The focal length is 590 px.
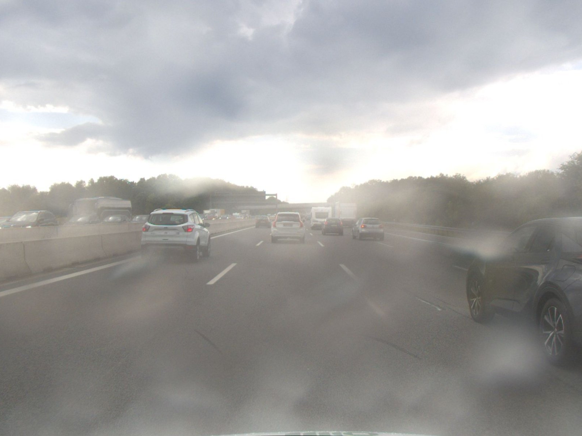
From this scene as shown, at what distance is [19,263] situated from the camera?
1451 cm

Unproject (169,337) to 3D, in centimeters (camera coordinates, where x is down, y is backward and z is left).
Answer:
(147, -759, 156)

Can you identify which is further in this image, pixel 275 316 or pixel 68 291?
pixel 68 291

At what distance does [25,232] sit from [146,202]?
34.1 ft

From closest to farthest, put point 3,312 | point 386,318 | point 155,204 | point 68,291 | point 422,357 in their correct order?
point 422,357
point 386,318
point 3,312
point 68,291
point 155,204

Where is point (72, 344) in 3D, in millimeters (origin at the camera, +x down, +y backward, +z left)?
(1435, -7036, 2596)

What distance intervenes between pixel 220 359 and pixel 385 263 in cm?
1378

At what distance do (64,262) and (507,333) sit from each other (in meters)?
13.3

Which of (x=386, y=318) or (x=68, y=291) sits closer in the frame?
(x=386, y=318)

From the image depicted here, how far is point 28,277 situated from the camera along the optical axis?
14.7m

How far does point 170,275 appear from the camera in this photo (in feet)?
49.3

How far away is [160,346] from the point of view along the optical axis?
692 cm

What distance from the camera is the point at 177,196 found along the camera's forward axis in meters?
17.2

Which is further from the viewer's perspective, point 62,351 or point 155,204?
point 155,204

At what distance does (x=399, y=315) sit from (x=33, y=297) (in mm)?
6737

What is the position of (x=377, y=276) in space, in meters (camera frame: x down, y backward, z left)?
(1.45, -15.27, -2.26)

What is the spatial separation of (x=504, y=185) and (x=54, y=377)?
246 feet

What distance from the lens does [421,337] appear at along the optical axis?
7583mm

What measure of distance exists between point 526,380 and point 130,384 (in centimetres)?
372

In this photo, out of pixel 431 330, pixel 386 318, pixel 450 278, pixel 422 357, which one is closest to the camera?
pixel 422 357

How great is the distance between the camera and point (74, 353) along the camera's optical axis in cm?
670

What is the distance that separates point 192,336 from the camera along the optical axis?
25.1ft

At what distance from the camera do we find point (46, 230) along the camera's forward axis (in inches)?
1055
